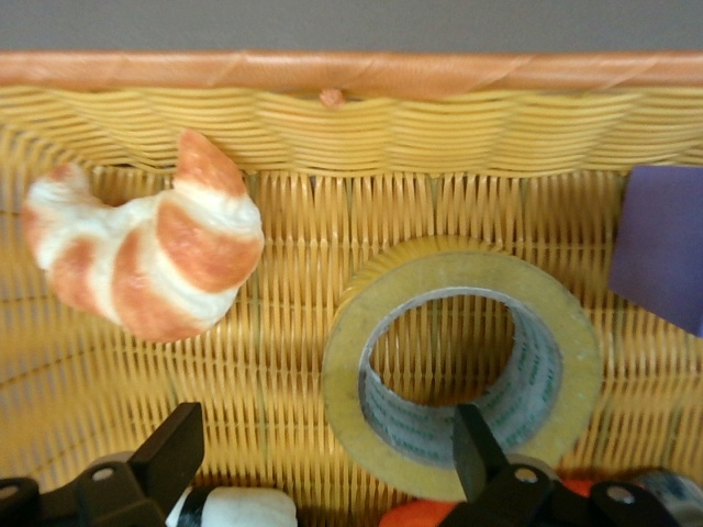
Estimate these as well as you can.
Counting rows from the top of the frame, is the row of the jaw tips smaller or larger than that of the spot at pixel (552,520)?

The row number is smaller for the jaw tips.

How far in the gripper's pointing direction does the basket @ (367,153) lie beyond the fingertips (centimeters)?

Only counting the approach direction, the basket @ (367,153) is forward of the fingertip plane by 3.0 centimeters.

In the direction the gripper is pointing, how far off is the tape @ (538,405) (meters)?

Measured along the approach axis, the fingertips are short of the tape @ (538,405) by 0.021 meters.

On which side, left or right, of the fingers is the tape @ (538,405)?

The tape @ (538,405) lies to the gripper's right.

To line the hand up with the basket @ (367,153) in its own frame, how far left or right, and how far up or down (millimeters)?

To center the basket @ (367,153) on the tool axis, the gripper moves 16 millimeters to the right and 110 millimeters up.

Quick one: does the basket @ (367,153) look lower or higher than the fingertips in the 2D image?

In the 2D image, the basket @ (367,153) appears higher than the fingertips.

